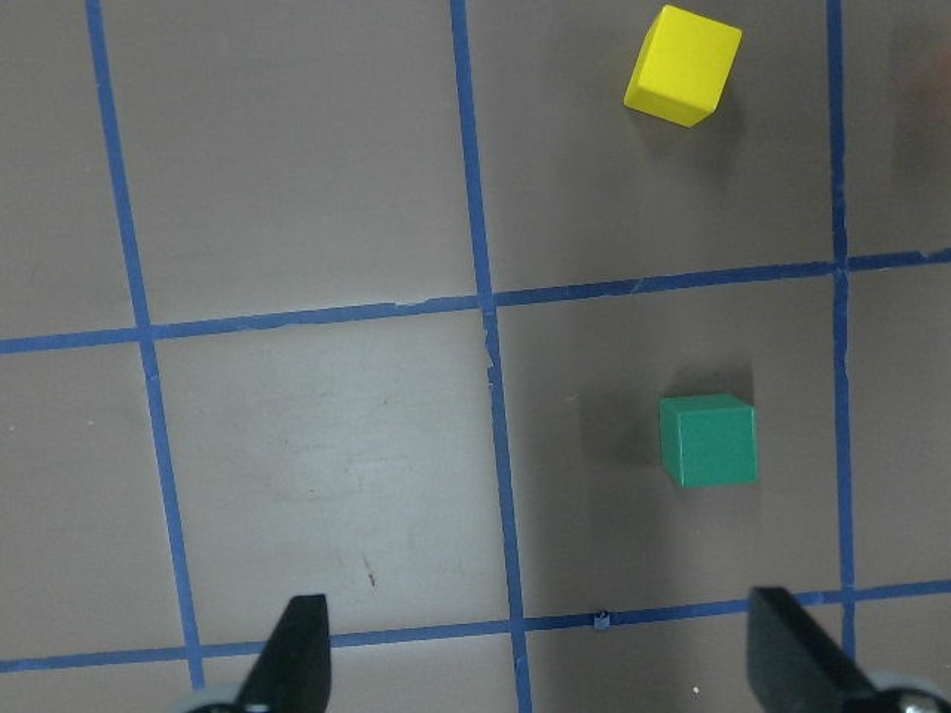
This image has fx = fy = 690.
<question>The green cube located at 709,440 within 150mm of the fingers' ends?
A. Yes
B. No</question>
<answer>B. No</answer>
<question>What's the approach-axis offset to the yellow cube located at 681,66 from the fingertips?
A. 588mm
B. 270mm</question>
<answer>B. 270mm</answer>
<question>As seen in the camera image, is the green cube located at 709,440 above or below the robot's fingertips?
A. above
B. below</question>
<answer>A. above</answer>
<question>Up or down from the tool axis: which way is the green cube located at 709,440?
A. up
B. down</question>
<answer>B. down</answer>
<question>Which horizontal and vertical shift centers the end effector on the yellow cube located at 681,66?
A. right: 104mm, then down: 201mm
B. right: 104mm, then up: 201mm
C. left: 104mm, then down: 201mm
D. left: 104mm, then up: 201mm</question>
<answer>B. right: 104mm, then up: 201mm</answer>
